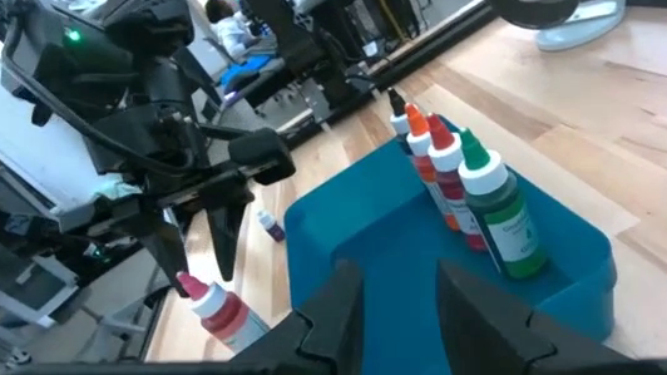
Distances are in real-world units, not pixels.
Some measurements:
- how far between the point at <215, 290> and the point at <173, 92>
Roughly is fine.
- Somewhere around 17 centimetres.
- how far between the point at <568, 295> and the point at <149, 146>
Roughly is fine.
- Somewhere around 27 centimetres.
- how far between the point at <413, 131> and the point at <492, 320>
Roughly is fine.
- Somewhere around 26 centimetres.
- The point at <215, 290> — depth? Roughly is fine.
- Around 33 centimetres.
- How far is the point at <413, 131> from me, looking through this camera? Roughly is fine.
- Its depth is about 32 centimetres.
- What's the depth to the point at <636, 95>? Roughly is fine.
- It's about 36 centimetres away.
